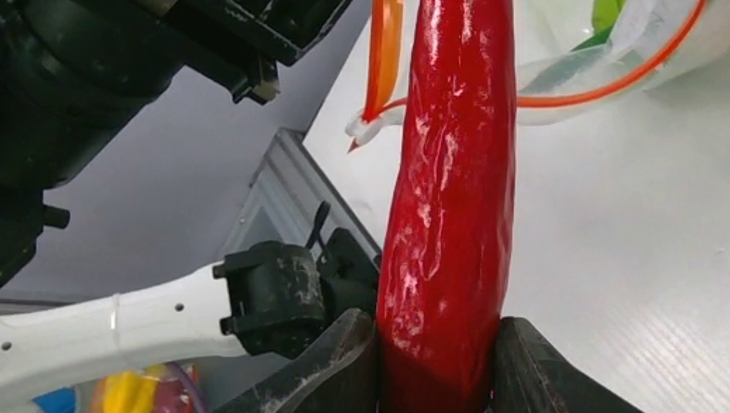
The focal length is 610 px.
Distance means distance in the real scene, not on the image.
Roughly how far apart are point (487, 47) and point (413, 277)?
0.051 metres

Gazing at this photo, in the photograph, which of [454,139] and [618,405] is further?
[454,139]

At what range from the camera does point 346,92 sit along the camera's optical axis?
68.7cm

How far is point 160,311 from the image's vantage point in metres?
0.474

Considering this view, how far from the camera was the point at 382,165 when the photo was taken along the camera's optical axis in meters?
0.615

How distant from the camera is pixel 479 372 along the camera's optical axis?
0.402ft

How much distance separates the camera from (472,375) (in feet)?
0.400

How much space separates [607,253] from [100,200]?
56.7cm

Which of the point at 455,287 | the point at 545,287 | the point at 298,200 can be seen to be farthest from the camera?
the point at 298,200

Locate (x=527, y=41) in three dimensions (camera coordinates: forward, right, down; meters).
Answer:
(0.500, 0.136, -0.138)

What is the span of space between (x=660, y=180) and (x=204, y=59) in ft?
0.989

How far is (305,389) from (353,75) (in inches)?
24.32

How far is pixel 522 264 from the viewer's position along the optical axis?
46.0 cm

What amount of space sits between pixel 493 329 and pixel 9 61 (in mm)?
209

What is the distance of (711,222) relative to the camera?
35.4 cm

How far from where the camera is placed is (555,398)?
0.271 feet

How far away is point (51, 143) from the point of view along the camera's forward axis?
261mm

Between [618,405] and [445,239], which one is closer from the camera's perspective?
[618,405]

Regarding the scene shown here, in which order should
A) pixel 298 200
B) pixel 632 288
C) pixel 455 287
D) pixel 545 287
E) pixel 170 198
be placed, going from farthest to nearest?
pixel 170 198
pixel 298 200
pixel 545 287
pixel 632 288
pixel 455 287

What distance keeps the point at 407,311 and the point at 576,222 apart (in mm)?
341

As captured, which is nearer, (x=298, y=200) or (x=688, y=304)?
(x=688, y=304)

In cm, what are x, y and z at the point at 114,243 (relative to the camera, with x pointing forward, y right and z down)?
(76.8, -29.6, 4.6)

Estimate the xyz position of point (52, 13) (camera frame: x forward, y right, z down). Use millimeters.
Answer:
(228, -106, -66)
